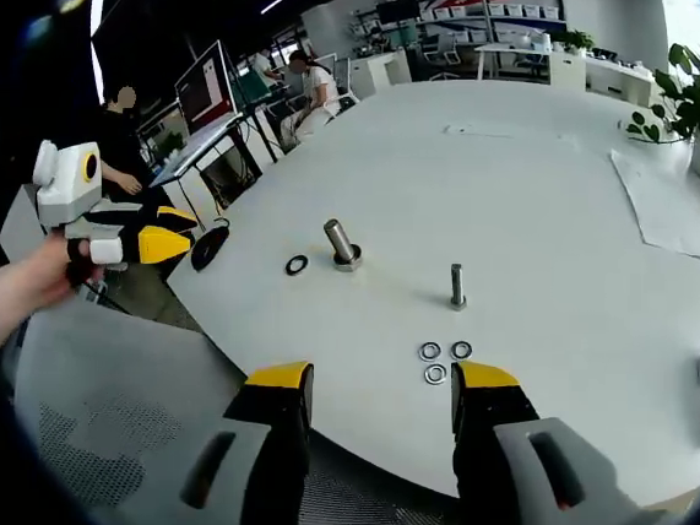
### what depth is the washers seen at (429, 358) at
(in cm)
About 21.7 cm.

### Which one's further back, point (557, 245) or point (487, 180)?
Point (487, 180).

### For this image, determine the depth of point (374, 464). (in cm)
About 17.0 cm.

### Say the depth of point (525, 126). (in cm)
About 42.0 cm.

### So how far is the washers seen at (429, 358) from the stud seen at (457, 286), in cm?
About 7.1 cm.

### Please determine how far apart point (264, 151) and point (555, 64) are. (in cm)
About 301.9 cm.

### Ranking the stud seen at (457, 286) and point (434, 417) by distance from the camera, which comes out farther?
The stud seen at (457, 286).

